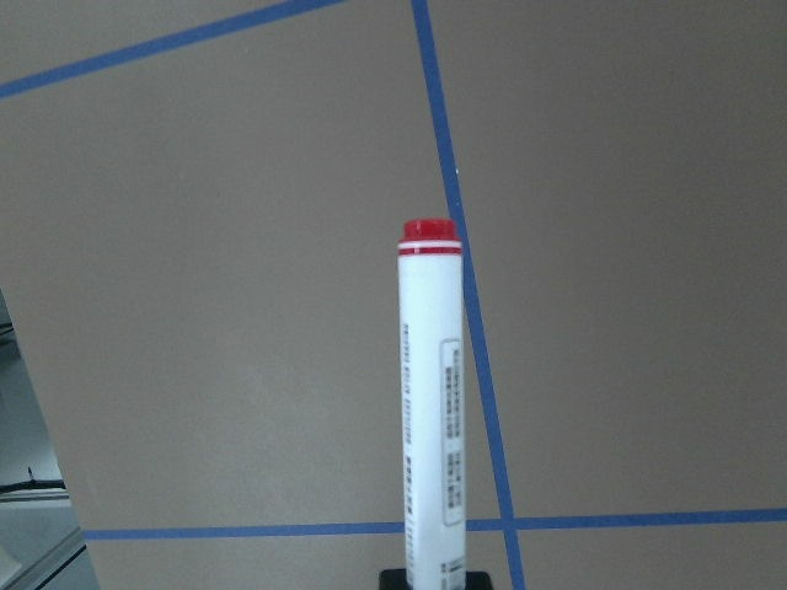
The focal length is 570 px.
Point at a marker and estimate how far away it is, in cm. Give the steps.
Position in the image: (431, 246)
Endpoints: (403, 404), (463, 404)
Size in pixels = 463 - 403 = 60 px
Actual size: about 1.4 cm
Distance from the camera = focal length * actual size / size in pixels = 570 * 1.4 / 60 = 13.3 cm
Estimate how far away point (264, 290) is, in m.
0.433
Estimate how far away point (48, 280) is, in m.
0.470
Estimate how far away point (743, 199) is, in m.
0.350
